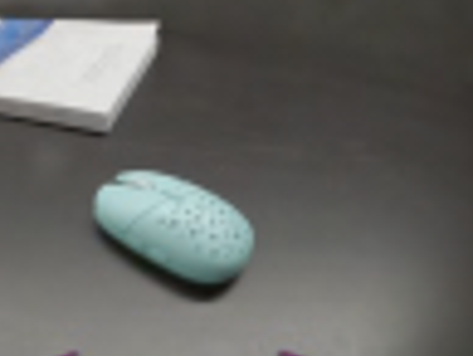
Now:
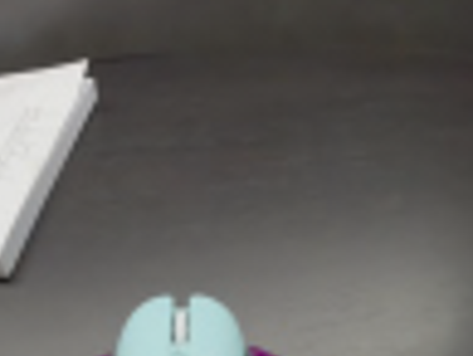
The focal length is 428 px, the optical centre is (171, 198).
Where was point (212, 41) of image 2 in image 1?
[239, 36]
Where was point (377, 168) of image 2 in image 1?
[351, 128]
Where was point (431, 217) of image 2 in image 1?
[386, 158]
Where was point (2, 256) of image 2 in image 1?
[108, 116]
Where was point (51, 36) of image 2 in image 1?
[121, 4]
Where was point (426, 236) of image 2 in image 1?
[381, 166]
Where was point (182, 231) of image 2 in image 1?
[224, 130]
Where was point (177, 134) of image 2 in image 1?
[216, 84]
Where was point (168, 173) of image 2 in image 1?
[212, 102]
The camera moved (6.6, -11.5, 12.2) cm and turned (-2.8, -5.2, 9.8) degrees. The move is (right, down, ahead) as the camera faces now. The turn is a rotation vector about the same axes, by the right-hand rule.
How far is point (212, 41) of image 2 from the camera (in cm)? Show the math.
In image 1: (239, 36)
Lens distortion: too large to triangulate
Depth by eye ≈ 47.2 cm
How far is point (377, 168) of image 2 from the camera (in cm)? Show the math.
In image 1: (351, 128)
Lens distortion: too large to triangulate
Depth by eye ≈ 30.6 cm
